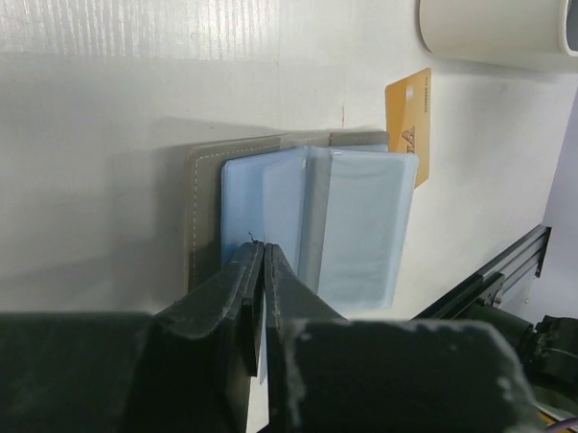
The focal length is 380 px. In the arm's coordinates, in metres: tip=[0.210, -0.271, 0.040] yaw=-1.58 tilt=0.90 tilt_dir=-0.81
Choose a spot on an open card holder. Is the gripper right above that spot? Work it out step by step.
Open card holder: pixel (353, 222)
Spot straight below the gripper: (243, 237)
Error right in the image ≈ 0.064 m
Error up in the image ≈ -0.006 m (measured in the arm's xy plane; from this camera angle, the point appears above the landing spot)
Image right, in the arm's axes = (cos(yaw), sin(yaw)) = (cos(-1.58), sin(-1.58)) = (-0.009, -1.000)
Image up, in the arm's axes = (-sin(yaw), cos(yaw)) = (1.000, -0.009)
Move = error right × image right + error up × image up = 0.064 × (-0.009, -1.000) + (-0.006) × (1.000, -0.009) = (-0.007, -0.064) m
Target = tip + move = (0.210, -0.271) + (-0.007, -0.064) = (0.203, -0.335) m
Distance to move = √((-0.007)² + (-0.064)²) = 0.064 m
Lined up (within 0.02 m)? 0.064 ≥ 0.02, so no
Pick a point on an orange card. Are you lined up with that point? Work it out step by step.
Orange card: pixel (410, 118)
Spot straight below the gripper: (243, 237)
Error right in the image ≈ 0.157 m
Error up in the image ≈ 0.040 m
Image right, in the arm's axes = (cos(yaw), sin(yaw)) = (cos(-1.58), sin(-1.58)) = (-0.009, -1.000)
Image up, in the arm's axes = (-sin(yaw), cos(yaw)) = (1.000, -0.009)
Move = error right × image right + error up × image up = 0.157 × (-0.009, -1.000) + 0.040 × (1.000, -0.009) = (0.039, -0.157) m
Target = tip + move = (0.210, -0.271) + (0.039, -0.157) = (0.249, -0.428) m
Distance to move = √(0.039² + (-0.157)²) = 0.162 m
Lined up (within 0.02 m)? 0.162 ≥ 0.02, so no
